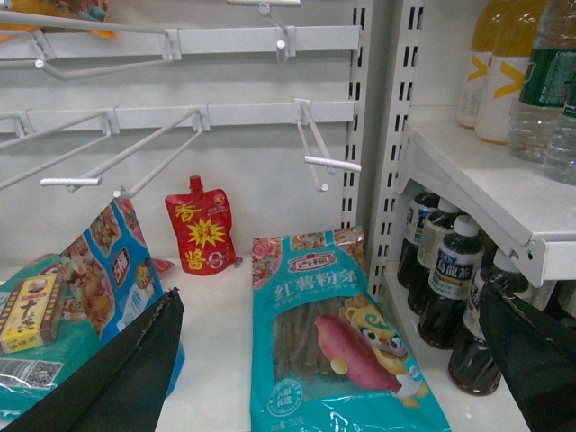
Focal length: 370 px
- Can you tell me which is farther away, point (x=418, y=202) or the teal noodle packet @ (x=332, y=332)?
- Point (x=418, y=202).
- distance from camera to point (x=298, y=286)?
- Roughly 53.3 cm.
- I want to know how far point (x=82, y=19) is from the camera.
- Roughly 41.3 cm.
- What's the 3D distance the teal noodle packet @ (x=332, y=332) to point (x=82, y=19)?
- Roughly 47.3 cm.
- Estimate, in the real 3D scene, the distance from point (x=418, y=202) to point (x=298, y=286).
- Roughly 24.4 cm.
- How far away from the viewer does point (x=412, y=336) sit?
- Roughly 57.3 cm.
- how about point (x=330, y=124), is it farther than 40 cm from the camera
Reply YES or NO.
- YES.
